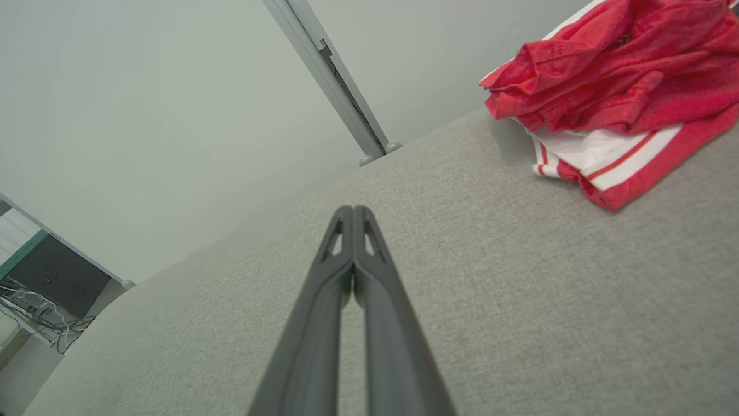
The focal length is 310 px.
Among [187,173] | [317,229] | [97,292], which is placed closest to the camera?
[317,229]

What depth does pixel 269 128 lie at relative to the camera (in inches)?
27.10

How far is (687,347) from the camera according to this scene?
132mm

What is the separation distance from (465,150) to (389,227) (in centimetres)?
11.8

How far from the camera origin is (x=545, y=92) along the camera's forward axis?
212 millimetres

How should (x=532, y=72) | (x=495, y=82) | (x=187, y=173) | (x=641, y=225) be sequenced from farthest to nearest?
(x=187, y=173) > (x=495, y=82) > (x=532, y=72) > (x=641, y=225)

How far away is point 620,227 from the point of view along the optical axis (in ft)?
0.597

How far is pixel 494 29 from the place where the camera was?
1.873 feet

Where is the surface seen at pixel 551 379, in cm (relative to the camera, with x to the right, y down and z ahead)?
(8.6, 8.1, 14.9)

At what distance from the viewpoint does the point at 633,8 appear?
0.595 feet

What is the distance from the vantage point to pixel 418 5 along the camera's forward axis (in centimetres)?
54.8

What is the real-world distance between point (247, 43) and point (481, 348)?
0.647m

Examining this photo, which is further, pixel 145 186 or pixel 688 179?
pixel 145 186

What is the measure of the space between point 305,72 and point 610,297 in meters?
0.616

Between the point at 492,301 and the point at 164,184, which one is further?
the point at 164,184

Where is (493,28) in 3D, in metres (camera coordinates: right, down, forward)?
(0.232, -0.338, 0.570)

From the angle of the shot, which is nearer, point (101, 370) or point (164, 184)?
point (101, 370)

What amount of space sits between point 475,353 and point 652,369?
0.076 meters

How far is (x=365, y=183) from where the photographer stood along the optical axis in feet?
1.261

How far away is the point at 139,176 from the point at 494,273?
88.9 centimetres

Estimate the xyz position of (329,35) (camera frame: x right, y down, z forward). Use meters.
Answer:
(-0.077, -0.332, 0.575)

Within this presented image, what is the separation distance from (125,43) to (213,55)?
0.179m

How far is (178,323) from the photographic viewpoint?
35.6 centimetres
